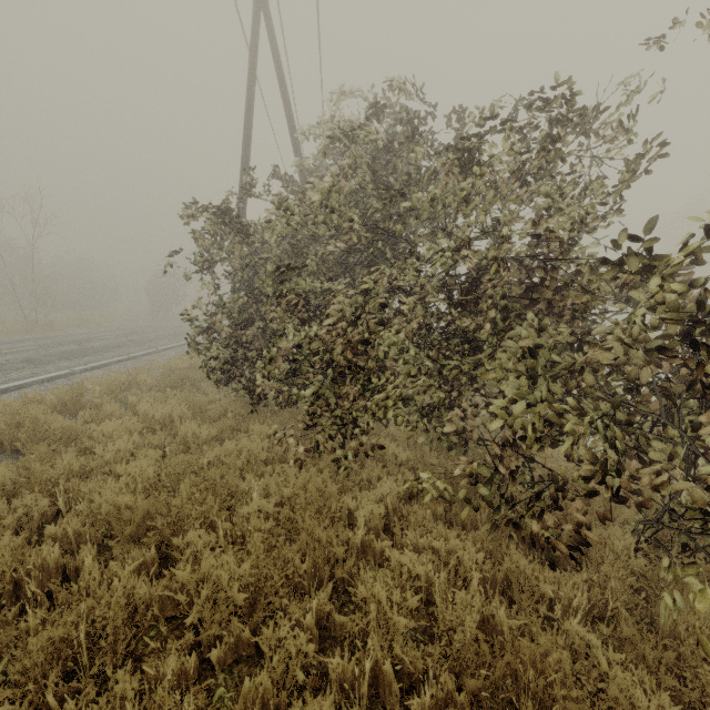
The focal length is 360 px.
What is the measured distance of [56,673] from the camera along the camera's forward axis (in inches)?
91.5

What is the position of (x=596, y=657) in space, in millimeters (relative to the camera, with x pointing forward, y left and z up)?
(2684, -1824, -2285)

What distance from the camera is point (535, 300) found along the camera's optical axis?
407cm

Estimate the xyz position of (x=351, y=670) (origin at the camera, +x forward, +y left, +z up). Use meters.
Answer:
(2.51, 0.03, -2.23)

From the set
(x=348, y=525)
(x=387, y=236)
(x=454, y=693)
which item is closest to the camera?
(x=454, y=693)

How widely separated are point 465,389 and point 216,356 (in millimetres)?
5119

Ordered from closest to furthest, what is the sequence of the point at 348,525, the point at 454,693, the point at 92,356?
the point at 454,693 < the point at 348,525 < the point at 92,356

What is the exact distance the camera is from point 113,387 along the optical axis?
325 inches

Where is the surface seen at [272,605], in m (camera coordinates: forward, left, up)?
(3.04, 0.71, -2.15)

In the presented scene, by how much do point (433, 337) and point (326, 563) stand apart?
2.84m

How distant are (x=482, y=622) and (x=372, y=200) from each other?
568cm

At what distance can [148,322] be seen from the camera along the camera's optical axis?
32875 millimetres

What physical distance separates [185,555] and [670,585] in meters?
4.53

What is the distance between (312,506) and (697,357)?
408cm

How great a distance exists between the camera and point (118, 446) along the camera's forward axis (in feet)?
16.9

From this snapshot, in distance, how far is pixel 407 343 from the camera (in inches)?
140

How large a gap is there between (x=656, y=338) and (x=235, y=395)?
253 inches

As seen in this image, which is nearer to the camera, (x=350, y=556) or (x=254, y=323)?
(x=350, y=556)

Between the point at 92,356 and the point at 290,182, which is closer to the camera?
the point at 290,182

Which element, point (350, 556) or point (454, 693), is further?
point (350, 556)

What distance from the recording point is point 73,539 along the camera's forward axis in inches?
148

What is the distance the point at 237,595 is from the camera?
2766 mm

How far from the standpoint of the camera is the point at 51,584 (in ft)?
9.76
